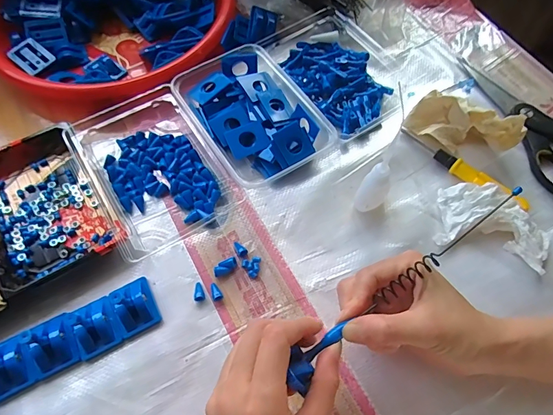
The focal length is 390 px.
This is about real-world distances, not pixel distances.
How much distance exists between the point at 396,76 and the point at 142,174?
0.31 m

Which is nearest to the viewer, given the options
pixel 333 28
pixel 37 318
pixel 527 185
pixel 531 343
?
pixel 531 343

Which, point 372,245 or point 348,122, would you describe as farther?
point 348,122

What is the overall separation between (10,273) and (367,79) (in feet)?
1.36

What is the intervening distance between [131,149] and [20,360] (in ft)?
0.71

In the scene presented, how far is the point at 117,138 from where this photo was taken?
43.3cm

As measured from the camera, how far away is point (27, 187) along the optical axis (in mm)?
405

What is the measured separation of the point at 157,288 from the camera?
0.36 meters

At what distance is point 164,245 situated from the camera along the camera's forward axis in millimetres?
375

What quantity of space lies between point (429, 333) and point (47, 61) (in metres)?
0.50

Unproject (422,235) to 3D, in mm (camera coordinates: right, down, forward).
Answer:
(142, 27, 372)

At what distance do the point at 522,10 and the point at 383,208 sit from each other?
1.16 meters

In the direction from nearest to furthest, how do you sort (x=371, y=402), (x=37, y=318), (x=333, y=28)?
(x=371, y=402)
(x=37, y=318)
(x=333, y=28)

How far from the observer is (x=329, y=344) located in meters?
0.27

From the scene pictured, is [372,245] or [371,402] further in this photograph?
[372,245]

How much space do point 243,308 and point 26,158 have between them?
281 millimetres

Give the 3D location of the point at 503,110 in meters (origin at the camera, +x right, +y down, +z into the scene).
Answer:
(0.262, -0.112, 0.435)

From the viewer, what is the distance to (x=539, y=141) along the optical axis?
1.339ft

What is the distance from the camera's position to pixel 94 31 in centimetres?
50.3

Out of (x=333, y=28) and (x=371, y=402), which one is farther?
(x=333, y=28)

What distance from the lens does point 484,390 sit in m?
0.30

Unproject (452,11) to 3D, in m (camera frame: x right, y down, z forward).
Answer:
(0.239, -0.267, 0.516)

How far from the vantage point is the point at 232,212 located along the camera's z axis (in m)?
0.39
